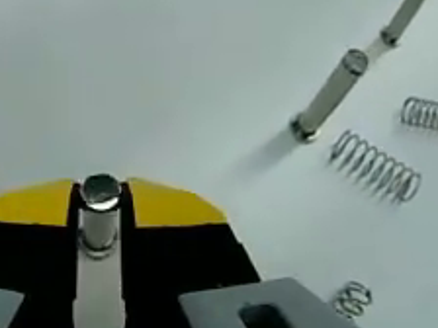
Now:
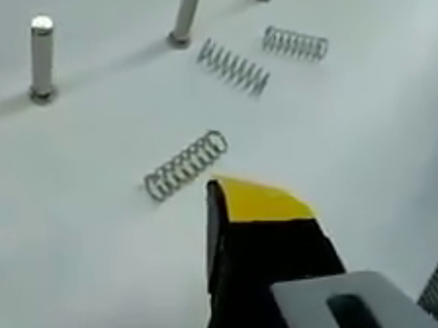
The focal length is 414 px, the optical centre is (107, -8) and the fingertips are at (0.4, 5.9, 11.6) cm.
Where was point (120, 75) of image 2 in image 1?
[243, 187]
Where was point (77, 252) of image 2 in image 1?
out of view
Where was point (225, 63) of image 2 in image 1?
[364, 162]
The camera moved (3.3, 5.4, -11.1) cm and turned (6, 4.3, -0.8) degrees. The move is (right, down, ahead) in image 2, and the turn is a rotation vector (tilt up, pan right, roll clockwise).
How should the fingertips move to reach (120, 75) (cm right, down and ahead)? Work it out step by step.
Match in image 1: (243, 187)
Lens distortion: too large to triangulate
Depth ≈ 26.5 cm
Right of the camera = (x - centre x) × depth / focal length = (120 - 107) × 26.5 / 414 = 0.8 cm
Down from the camera = (y - centre y) × depth / focal length = (75 - (-8)) × 26.5 / 414 = 5.3 cm
From the fingertips = (right, down, depth) - fingertips = (0.8, 5.3, 26.5) - (0.4, 5.9, 11.6) = (0.4, -0.6, 14.9) cm
Between the fingers? no
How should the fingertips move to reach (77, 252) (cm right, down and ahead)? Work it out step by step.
Match in image 1: out of view, so can't triangulate
Depth ≈ 17.0 cm
Right of the camera ≈ -1.5 cm
Down from the camera ≈ 12.5 cm
From the fingertips = (right, down, depth) - fingertips = (-1.5, 12.5, 17.0) - (0.4, 5.9, 11.6) = (-1.9, 6.6, 5.4) cm
Between the fingers? no
